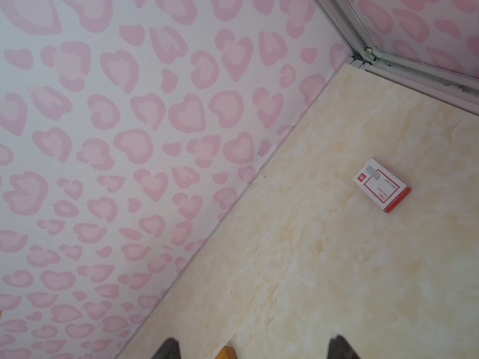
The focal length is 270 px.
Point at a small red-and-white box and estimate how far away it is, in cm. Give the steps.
Location: (380, 184)
Edges: (363, 168), (399, 202)
Apparent span = √((399 − 363)² + (202 − 168)²) = 50 px
True span ≈ 6.7 cm
Depth = focal length × true span / apparent span = 270 × 6.7 / 50 = 36.2 cm
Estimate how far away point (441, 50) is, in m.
0.391
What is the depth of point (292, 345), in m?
0.385
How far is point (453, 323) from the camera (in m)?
0.261
